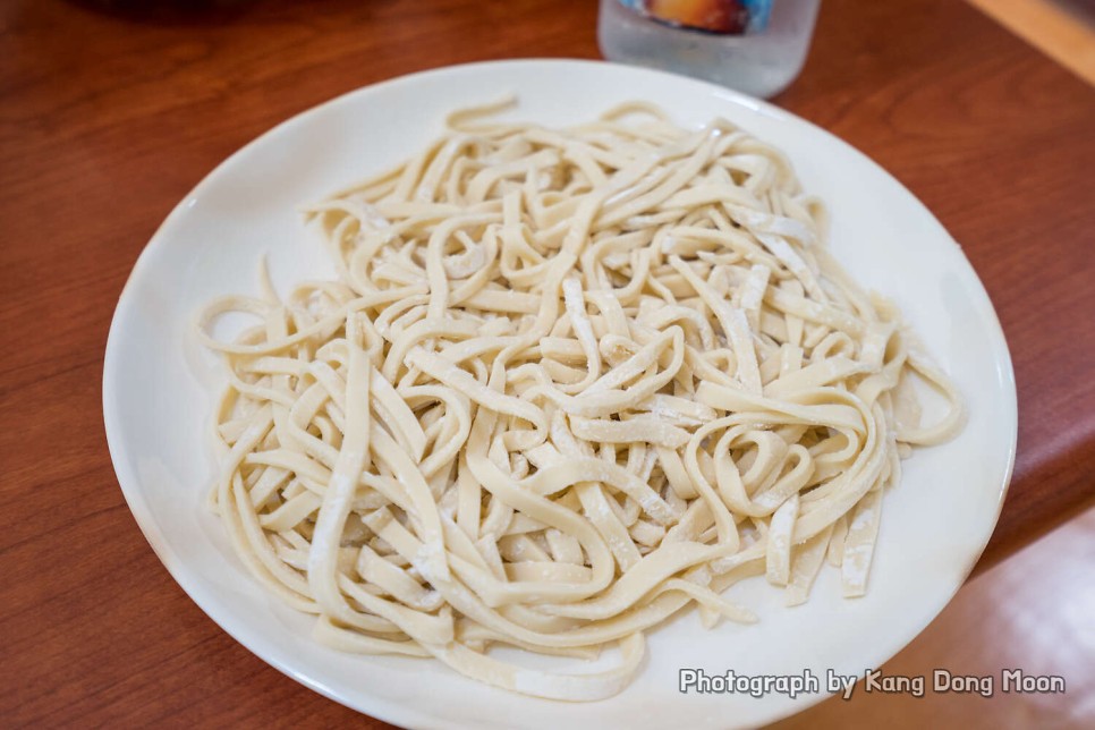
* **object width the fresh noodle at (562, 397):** 19.5 centimeters.
